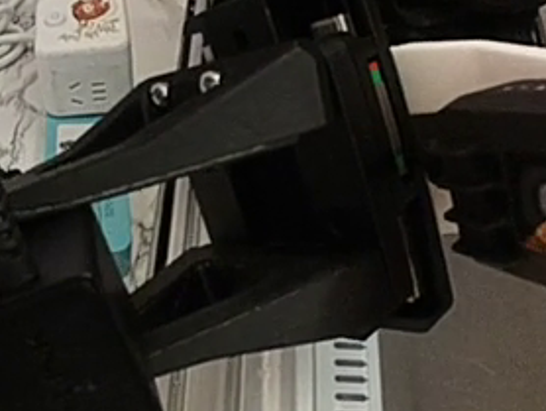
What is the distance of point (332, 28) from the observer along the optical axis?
0.525ft

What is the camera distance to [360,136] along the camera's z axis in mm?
156

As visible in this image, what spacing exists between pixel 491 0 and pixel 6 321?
0.17m

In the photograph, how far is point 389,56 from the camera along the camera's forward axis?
6.40 inches

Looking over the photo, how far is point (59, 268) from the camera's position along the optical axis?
0.10 metres

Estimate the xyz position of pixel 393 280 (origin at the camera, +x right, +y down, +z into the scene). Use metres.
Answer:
(0.030, 0.019, 0.164)

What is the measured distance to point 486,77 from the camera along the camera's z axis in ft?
0.48

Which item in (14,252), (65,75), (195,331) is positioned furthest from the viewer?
(65,75)

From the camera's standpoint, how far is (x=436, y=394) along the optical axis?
0.37 metres

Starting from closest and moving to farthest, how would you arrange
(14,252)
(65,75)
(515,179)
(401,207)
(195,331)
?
1. (14,252)
2. (515,179)
3. (195,331)
4. (401,207)
5. (65,75)

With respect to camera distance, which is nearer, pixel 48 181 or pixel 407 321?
pixel 48 181

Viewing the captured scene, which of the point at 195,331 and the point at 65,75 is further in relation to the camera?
the point at 65,75

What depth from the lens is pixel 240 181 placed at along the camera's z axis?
191 mm

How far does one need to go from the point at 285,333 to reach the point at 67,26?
0.922 ft

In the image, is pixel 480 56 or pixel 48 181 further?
pixel 480 56

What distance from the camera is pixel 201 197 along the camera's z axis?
20.0cm

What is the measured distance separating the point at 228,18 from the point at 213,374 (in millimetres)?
231

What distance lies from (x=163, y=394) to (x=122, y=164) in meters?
0.24

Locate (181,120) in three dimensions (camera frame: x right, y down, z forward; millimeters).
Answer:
(-18, -17, 133)

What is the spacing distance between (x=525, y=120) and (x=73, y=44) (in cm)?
30.6

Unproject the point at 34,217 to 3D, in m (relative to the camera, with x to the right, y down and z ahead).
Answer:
(-0.046, 0.003, 0.122)

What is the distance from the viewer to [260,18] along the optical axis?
169mm
